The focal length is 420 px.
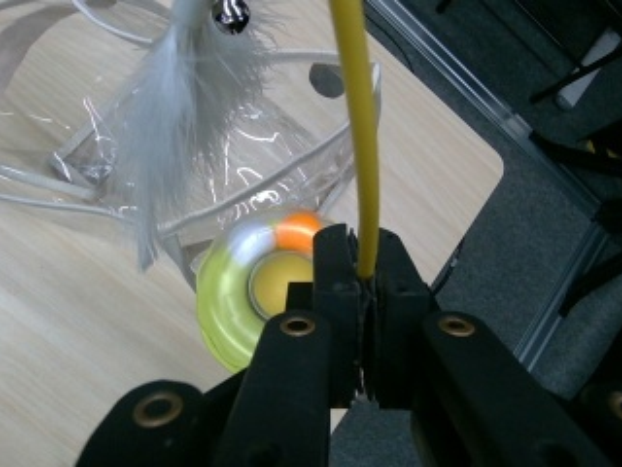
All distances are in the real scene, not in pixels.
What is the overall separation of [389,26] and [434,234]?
97.9cm

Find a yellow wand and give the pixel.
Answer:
(352,117)

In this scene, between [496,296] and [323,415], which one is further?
[496,296]

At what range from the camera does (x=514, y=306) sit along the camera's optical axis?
1245mm

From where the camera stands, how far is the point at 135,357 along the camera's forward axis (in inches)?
16.26

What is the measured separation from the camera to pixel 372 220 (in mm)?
85

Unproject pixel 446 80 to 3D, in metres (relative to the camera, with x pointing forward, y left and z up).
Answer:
(1.287, -0.414, 0.468)

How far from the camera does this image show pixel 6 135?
0.411 m

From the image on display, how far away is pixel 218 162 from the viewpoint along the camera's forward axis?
0.456 meters

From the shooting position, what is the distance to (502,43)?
135.3 centimetres

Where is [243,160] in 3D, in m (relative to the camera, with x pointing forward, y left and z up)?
(0.465, 0.074, 0.080)

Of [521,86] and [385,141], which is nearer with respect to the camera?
[385,141]

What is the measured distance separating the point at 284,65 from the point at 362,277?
17.77 inches

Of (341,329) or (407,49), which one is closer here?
(341,329)

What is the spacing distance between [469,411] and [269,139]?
446 mm

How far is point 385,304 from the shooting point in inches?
3.15

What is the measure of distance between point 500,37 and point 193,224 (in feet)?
4.351

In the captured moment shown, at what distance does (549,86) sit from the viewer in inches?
54.13
